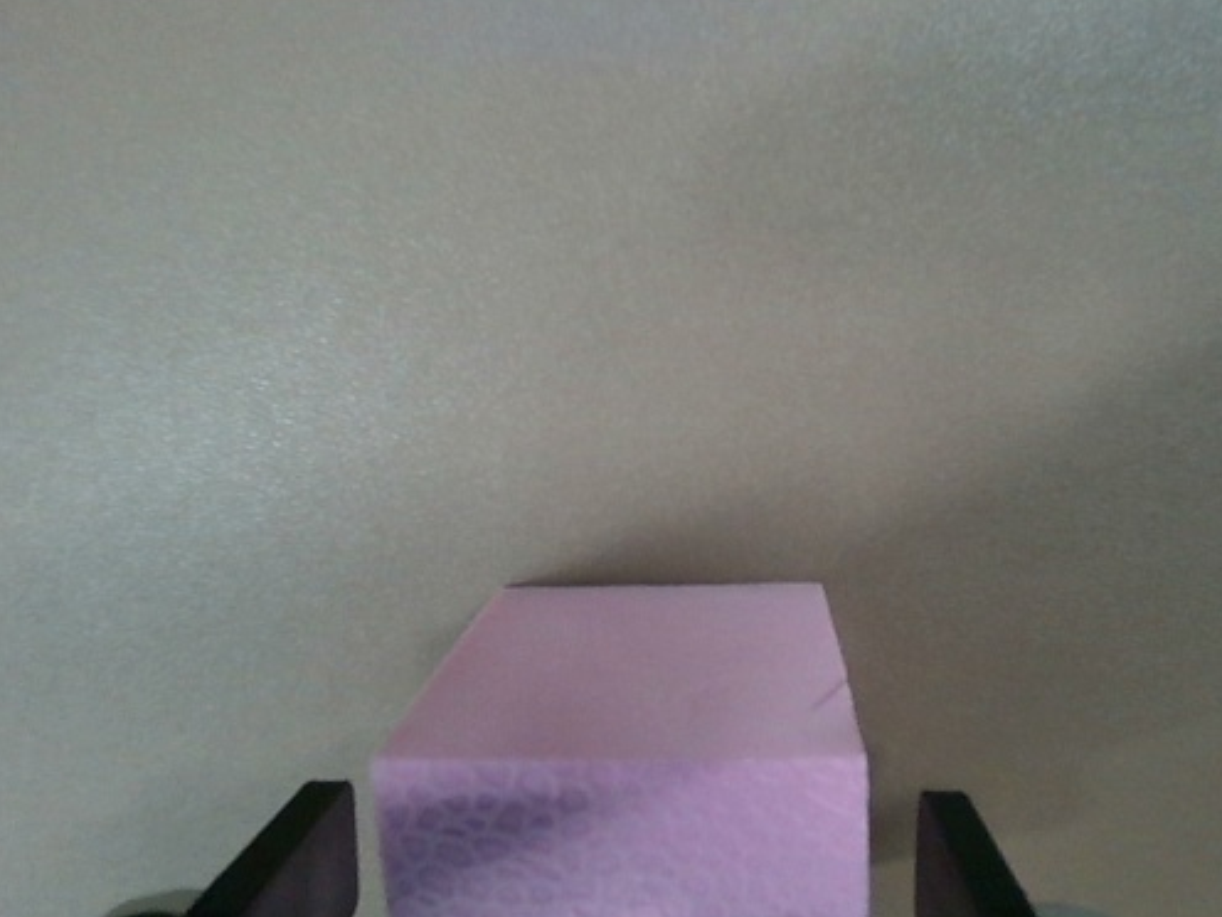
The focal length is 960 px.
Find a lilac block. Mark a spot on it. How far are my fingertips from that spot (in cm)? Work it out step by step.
Where the fingertips would meet: at (637, 837), depth ≈ 16.4 cm
Lilac block: at (622, 780), depth ≈ 11.1 cm
Forward = object depth - fingertip depth = 11.1 - 16.4 = -5.3 cm
Right of the fingertips ≈ 0.2 cm
Down from the fingertips ≈ -2.7 cm
Total distance = √(forward² + right² + down²) = √((-5.3)² + 0.2² + (-2.7)²) = 6.0 cm
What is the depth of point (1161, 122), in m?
0.149
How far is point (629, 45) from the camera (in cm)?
15.1
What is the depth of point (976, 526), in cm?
16.6
